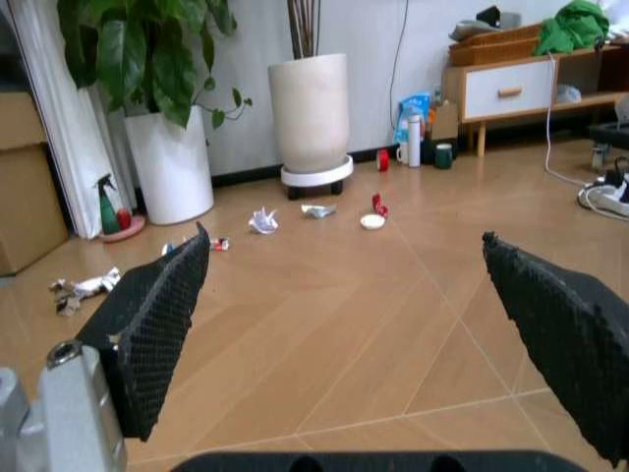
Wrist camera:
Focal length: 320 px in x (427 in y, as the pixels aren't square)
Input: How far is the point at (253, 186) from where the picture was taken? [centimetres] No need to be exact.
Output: 196
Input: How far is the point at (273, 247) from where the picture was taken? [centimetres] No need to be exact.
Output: 121
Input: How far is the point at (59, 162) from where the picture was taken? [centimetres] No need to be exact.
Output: 148
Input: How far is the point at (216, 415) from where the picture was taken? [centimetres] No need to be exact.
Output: 62
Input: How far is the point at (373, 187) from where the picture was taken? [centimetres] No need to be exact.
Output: 161
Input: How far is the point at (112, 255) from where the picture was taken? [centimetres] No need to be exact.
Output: 135
